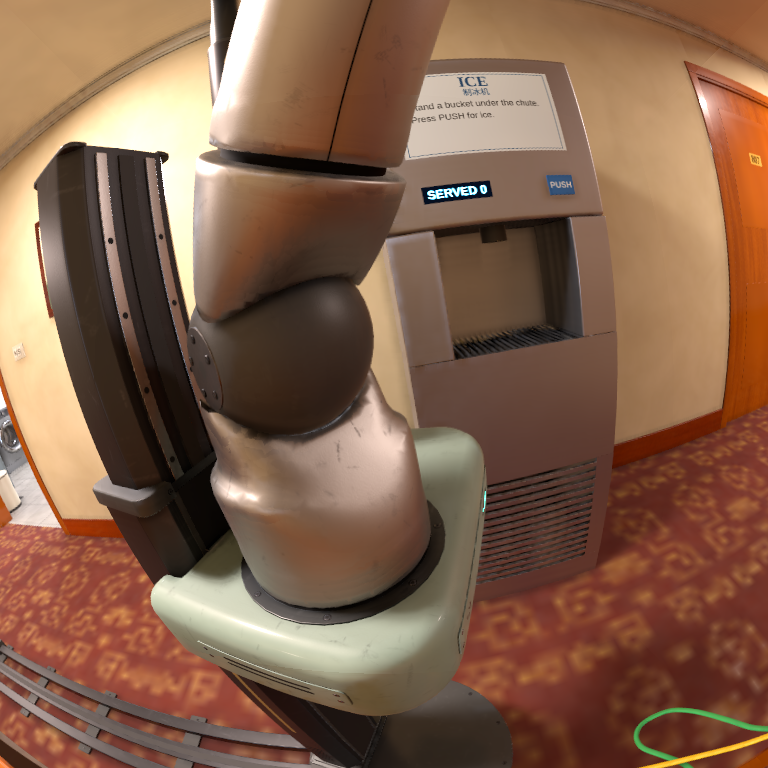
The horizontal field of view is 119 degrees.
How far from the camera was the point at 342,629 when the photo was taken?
18.7 centimetres

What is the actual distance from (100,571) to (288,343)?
2215mm

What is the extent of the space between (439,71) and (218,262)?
2.822 ft

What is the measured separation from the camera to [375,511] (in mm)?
207

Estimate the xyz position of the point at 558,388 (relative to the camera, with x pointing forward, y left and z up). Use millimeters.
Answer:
(866, -443, -11)

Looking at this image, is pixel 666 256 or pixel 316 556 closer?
pixel 316 556

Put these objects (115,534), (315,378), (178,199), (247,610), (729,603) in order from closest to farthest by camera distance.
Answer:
(315,378), (247,610), (729,603), (178,199), (115,534)

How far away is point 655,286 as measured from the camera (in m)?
1.336

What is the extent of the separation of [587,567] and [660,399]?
3.229 ft

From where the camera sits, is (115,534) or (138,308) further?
(115,534)

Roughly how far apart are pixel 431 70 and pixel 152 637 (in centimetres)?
207.5

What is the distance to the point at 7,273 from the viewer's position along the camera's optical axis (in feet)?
4.077

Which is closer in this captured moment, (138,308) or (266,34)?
(266,34)

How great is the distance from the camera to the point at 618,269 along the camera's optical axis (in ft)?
4.328

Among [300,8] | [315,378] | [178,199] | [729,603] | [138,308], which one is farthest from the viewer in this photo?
[178,199]

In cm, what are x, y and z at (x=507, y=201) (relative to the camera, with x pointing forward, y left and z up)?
(73.4, -28.0, 41.3)

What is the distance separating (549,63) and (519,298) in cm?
69.1

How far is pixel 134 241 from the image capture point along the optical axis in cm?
23.2

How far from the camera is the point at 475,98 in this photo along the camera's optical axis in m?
0.656

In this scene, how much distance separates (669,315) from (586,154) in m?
1.130

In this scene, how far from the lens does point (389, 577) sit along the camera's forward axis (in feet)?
0.682

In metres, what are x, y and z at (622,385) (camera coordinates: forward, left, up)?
(1.475, -1.113, -0.007)

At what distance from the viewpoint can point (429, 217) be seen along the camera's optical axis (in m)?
0.747
